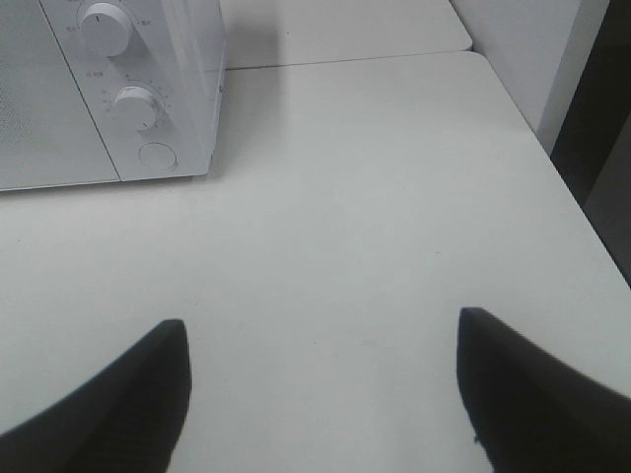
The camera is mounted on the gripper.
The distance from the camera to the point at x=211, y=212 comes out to 0.486 m.
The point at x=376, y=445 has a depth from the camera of 0.324 m.
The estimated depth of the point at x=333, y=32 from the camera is 0.739 m.
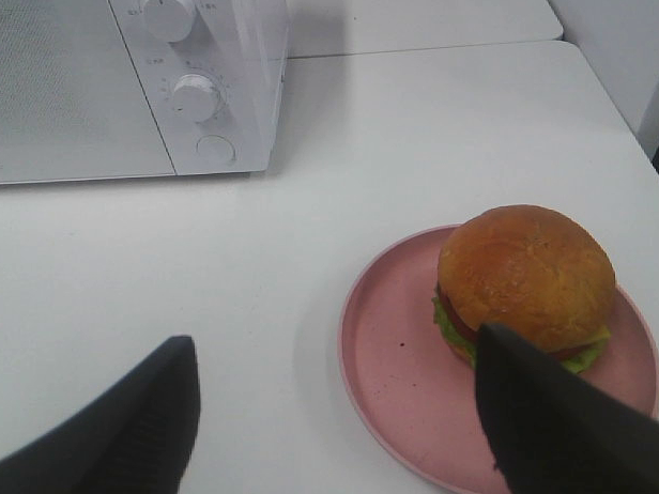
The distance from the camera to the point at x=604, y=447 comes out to 0.073 m.
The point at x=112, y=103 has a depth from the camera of 0.460 m.
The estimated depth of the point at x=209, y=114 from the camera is 0.449 m.
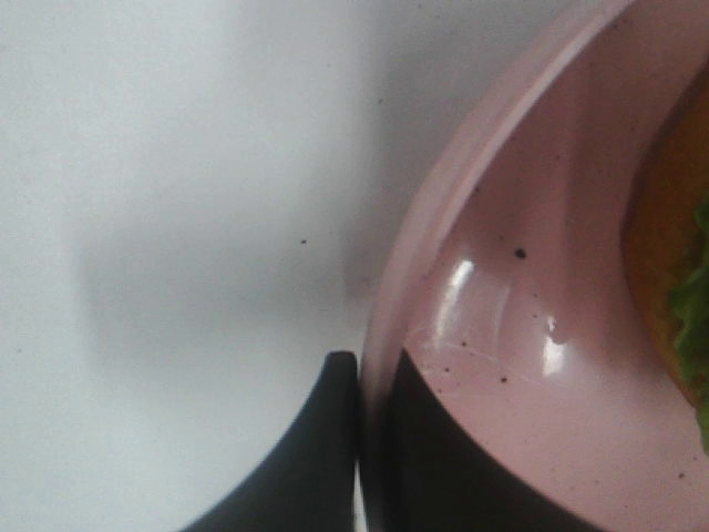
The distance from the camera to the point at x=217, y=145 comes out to 0.118 m.
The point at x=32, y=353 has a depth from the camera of 0.124 m.
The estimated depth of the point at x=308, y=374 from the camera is 0.135 m.
